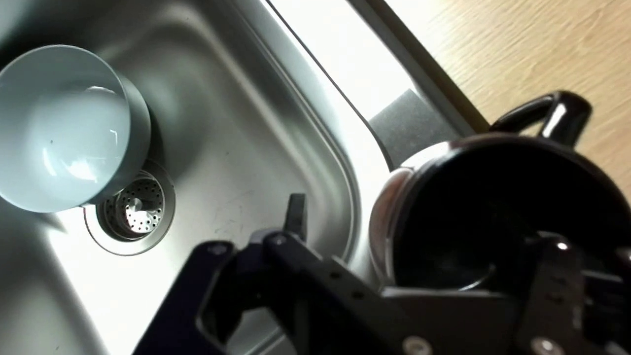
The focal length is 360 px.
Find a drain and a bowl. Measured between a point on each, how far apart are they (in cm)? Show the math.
Drain: pixel (128, 222), depth: about 41.9 cm
Bowl: pixel (75, 122), depth: about 44.0 cm
Offset across the image: about 14.1 cm
Depth offset = 44.0 - 41.9 = 2.1 cm
Distance = sqrt(offset across the image^2 + depth offset^2) = sqrt(14.1^2 + 2.1^2) = 14.3 cm
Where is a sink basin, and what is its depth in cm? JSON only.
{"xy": [262, 137], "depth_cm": 40.5}
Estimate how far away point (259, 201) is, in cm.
39.6
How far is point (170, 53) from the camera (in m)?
0.436
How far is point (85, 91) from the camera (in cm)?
43.7
